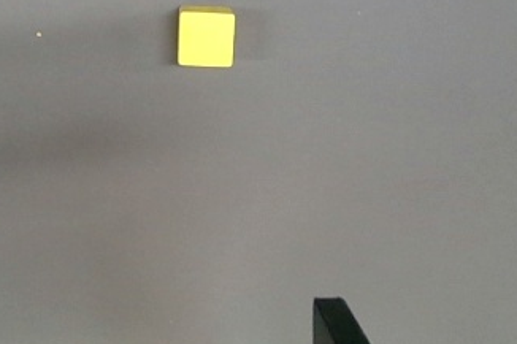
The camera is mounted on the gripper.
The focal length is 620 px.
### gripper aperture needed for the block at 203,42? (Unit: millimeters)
around 48 mm

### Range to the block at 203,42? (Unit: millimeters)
around 554 mm

